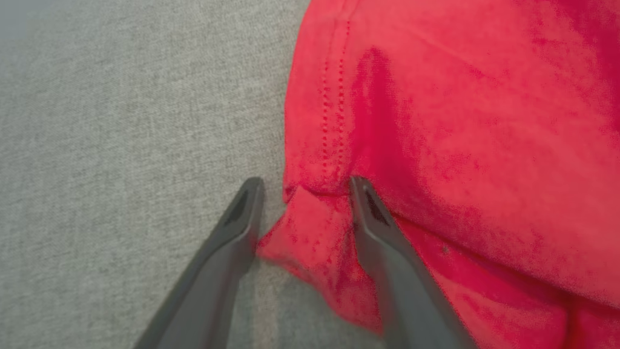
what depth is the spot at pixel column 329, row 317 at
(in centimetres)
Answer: 8.3 centimetres
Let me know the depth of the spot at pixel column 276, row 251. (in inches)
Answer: 3.3 inches
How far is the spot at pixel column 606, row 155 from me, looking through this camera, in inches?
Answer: 3.5 inches
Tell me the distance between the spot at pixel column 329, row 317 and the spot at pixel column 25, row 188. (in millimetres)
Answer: 126 millimetres
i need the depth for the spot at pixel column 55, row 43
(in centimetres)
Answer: 14.7 centimetres
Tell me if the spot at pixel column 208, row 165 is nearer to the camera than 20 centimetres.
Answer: yes
